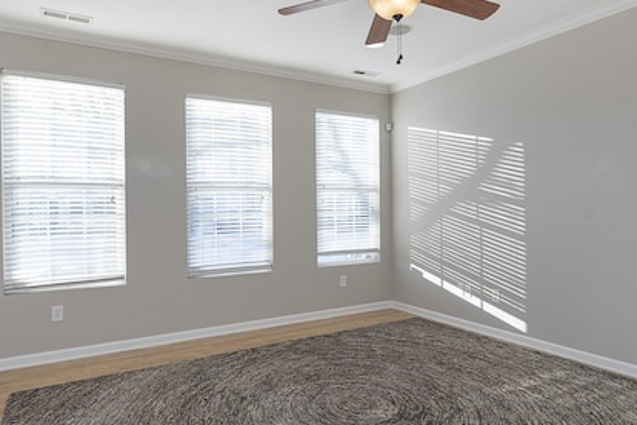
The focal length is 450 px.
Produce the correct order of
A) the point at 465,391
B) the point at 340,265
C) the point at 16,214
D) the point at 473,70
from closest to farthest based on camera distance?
the point at 465,391 < the point at 16,214 < the point at 473,70 < the point at 340,265

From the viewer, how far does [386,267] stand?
5.59m

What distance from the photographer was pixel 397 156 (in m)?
5.49

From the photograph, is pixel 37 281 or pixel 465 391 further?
pixel 37 281

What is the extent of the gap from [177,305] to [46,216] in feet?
4.44

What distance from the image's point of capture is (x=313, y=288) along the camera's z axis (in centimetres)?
505

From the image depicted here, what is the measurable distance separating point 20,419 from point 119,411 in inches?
21.6

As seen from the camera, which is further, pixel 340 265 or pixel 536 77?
pixel 340 265

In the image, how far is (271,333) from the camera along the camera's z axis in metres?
4.52

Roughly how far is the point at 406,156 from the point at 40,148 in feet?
12.2

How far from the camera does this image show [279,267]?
4.83m

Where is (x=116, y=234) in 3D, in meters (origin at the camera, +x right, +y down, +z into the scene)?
(-1.79, 0.19, 4.02)

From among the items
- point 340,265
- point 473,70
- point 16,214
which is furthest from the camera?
point 340,265

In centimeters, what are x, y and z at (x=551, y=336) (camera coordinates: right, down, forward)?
(196, 104, 381)

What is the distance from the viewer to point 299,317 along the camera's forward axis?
4.94 meters

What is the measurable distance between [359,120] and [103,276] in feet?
10.6

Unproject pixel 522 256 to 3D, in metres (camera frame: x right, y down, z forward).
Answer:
(1.80, 0.38, 3.99)

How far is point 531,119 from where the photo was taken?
3.90m

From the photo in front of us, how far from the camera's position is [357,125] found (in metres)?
5.41

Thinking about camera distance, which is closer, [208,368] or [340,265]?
[208,368]

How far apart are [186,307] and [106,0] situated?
2672 millimetres

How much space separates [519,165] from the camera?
4005mm

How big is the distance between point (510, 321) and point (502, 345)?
0.26 meters
